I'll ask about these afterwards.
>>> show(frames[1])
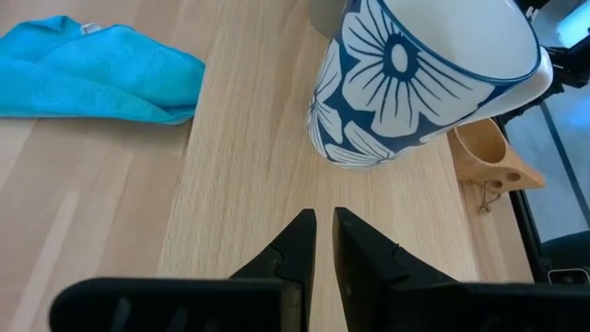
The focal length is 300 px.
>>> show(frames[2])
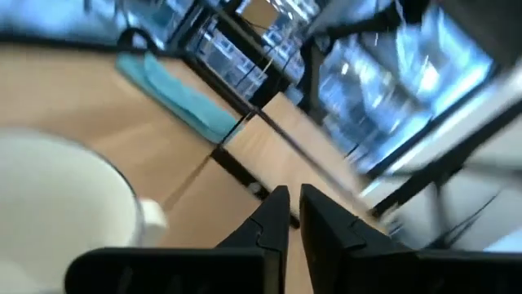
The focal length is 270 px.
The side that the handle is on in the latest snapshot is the left.
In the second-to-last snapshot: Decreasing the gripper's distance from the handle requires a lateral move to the right.
